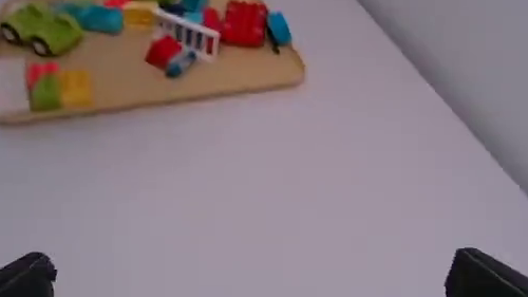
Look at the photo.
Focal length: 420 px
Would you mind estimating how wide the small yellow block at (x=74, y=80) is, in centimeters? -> About 3cm, judging by the image.
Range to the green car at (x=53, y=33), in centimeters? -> The depth is 52cm.
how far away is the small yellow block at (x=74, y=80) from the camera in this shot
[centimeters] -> Somewhere near 47cm.
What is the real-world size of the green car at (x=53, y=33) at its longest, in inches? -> Probably 4in.
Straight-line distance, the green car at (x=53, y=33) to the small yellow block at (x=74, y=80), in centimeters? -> That's roughly 10cm.
